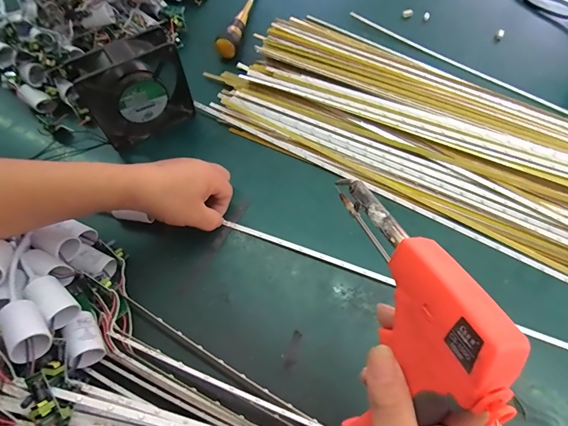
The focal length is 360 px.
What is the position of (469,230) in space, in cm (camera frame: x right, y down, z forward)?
(22.0, 2.1, 42.6)

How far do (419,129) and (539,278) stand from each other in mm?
218

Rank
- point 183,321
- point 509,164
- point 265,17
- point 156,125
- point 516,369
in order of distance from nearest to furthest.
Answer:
point 516,369
point 183,321
point 509,164
point 156,125
point 265,17

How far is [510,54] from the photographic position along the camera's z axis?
58.3 centimetres

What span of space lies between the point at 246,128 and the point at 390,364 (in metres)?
0.370

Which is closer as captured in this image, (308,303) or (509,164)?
(308,303)

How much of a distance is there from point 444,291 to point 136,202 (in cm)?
27.2

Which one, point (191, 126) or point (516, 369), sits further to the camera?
point (191, 126)

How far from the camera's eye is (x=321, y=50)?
1.685 feet

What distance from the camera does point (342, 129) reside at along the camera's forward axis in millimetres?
478

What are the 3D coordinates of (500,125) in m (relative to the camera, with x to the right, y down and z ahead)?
(0.268, -0.109, 0.445)

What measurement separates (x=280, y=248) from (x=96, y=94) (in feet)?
0.903

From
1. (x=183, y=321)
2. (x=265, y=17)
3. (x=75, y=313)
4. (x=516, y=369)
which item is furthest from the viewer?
(x=265, y=17)

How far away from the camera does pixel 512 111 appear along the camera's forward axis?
18.05 inches

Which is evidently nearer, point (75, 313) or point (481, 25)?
point (75, 313)

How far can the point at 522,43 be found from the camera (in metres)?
0.594

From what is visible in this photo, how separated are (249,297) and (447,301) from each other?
0.802ft

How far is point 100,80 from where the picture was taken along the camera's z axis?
39.8cm

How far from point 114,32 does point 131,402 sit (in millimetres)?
485

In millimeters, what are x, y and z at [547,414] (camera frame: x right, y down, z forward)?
(251, 192, 342)

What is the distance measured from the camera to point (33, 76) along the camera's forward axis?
19.69 inches

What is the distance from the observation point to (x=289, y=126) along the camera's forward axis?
0.486 m

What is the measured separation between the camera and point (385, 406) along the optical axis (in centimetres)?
19.1
